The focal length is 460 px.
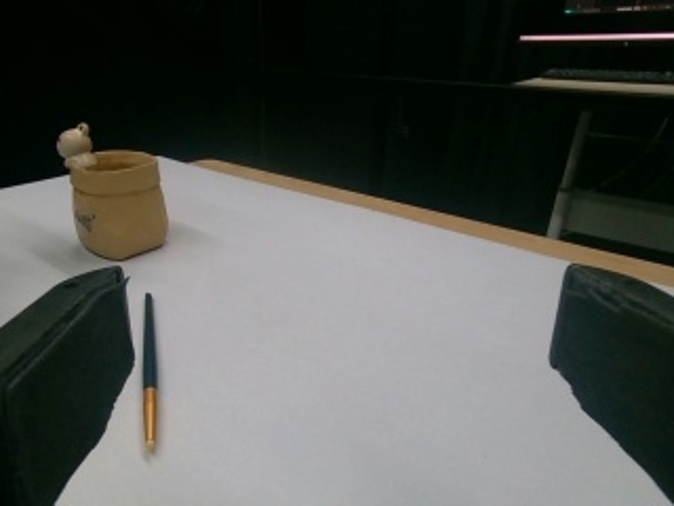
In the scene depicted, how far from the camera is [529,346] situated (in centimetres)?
29.6

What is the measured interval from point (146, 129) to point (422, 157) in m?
1.188

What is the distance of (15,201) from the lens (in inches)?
19.16

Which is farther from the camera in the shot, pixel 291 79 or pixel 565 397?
pixel 291 79

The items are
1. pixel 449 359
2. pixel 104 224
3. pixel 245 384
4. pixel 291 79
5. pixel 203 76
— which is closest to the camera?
pixel 245 384

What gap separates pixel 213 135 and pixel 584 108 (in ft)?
2.986

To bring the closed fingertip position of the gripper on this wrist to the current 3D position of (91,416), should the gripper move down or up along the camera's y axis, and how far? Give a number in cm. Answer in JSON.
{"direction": "down", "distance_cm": 1.9}

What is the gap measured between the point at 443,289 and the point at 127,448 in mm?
243

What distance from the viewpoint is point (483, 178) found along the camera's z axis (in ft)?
6.457

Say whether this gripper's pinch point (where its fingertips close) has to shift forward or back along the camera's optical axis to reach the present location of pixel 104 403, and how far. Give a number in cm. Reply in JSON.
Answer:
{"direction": "back", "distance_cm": 4.0}

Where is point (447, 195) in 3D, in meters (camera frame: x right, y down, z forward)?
(0.475, -0.252, 2.040)

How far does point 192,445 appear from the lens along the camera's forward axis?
0.206 meters

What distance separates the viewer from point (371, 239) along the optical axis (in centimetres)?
44.2

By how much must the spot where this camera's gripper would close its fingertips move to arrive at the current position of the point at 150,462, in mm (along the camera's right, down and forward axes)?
(-82, 87, 84)

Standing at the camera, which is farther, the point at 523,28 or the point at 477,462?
the point at 523,28

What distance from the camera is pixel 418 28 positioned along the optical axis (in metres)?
1.710

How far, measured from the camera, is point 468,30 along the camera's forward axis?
168.5 cm

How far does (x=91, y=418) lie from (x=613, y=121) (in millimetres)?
2020

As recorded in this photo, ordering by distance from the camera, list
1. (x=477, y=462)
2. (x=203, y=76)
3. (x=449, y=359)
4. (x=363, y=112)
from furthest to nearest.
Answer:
(x=363, y=112) > (x=203, y=76) > (x=449, y=359) > (x=477, y=462)

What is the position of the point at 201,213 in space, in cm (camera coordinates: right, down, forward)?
(-14.5, -4.1, 47.8)

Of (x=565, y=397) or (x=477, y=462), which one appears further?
(x=565, y=397)

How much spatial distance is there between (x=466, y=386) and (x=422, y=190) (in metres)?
1.779

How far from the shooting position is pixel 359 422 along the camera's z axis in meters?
0.228

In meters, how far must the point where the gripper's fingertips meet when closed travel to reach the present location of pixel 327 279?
0.252

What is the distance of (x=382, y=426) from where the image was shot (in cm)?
22.7

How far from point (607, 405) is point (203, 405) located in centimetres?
19.7

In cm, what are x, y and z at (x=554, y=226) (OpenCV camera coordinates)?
(73.9, -9.0, 162.5)
